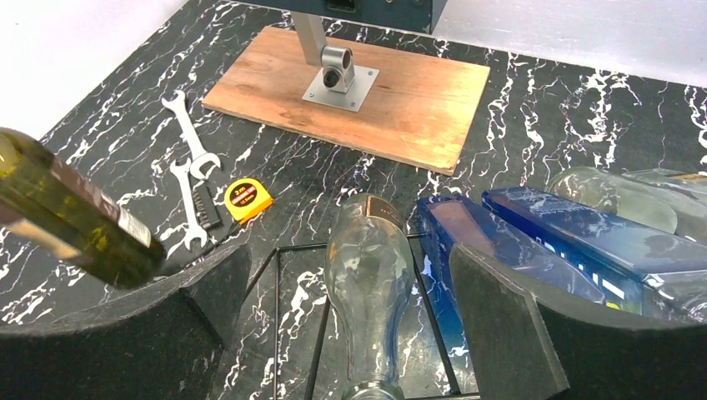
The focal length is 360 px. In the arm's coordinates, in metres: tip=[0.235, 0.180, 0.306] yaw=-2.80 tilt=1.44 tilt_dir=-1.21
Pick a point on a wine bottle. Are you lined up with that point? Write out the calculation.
Wine bottle: at (57, 212)
Spot straight below the gripper: (377, 360)
Offset right in the image ≈ -0.278 m
Offset up in the image ≈ 0.107 m
Image right, in the arm's axes = (cos(yaw), sin(yaw)) = (cos(-2.80), sin(-2.80)) = (-0.942, -0.335)
Image up, in the arm's axes = (-sin(yaw), cos(yaw)) = (0.335, -0.942)
Move = offset right × image right + offset up × image up = -0.278 × (-0.942, -0.335) + 0.107 × (0.335, -0.942) = (0.298, -0.008) m
Target = tip + move = (0.235, 0.180) + (0.298, -0.008) = (0.533, 0.172) m
Distance to move = √(0.298² + (-0.008)²) = 0.298 m
Lined up (within 0.02 m)? 0.298 ≥ 0.02, so no
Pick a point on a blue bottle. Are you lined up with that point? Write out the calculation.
Blue bottle: at (644, 264)
Spot straight below the gripper: (377, 360)
Offset right in the image ≈ 0.157 m
Offset up in the image ≈ 0.008 m
Image right, in the arm's axes = (cos(yaw), sin(yaw)) = (cos(-2.80), sin(-2.80)) = (-0.942, -0.335)
Image up, in the arm's axes = (-sin(yaw), cos(yaw)) = (0.335, -0.942)
Move = offset right × image right + offset up × image up = 0.157 × (-0.942, -0.335) + 0.008 × (0.335, -0.942) = (-0.145, -0.060) m
Target = tip + move = (0.235, 0.180) + (-0.145, -0.060) = (0.090, 0.120) m
Distance to move = √((-0.145)² + (-0.060)²) = 0.157 m
Lined up (within 0.02 m)? 0.157 ≥ 0.02, so no
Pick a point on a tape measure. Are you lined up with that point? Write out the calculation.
Tape measure: at (246, 200)
Spot straight below the gripper: (377, 360)
Offset right in the image ≈ -0.170 m
Offset up in the image ≈ 0.206 m
Image right, in the arm's axes = (cos(yaw), sin(yaw)) = (cos(-2.80), sin(-2.80)) = (-0.942, -0.335)
Image up, in the arm's axes = (-sin(yaw), cos(yaw)) = (0.335, -0.942)
Move = offset right × image right + offset up × image up = -0.170 × (-0.942, -0.335) + 0.206 × (0.335, -0.942) = (0.229, -0.137) m
Target = tip + move = (0.235, 0.180) + (0.229, -0.137) = (0.464, 0.043) m
Distance to move = √(0.229² + (-0.137)²) = 0.267 m
Lined up (within 0.02 m)? 0.267 ≥ 0.02, so no
